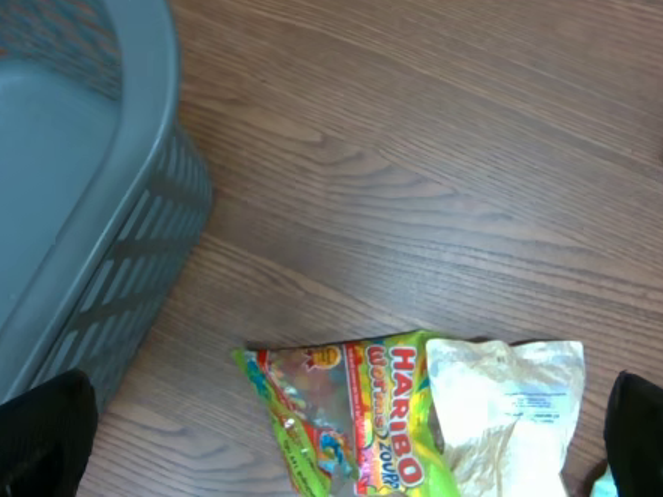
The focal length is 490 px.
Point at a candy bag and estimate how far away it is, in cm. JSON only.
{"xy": [345, 391], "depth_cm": 39.4}
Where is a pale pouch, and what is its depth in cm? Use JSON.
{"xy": [509, 389], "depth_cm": 38.2}
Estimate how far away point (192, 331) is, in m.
0.428
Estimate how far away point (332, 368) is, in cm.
39.8
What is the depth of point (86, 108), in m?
0.430
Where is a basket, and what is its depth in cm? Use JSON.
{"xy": [38, 182], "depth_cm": 42.4}
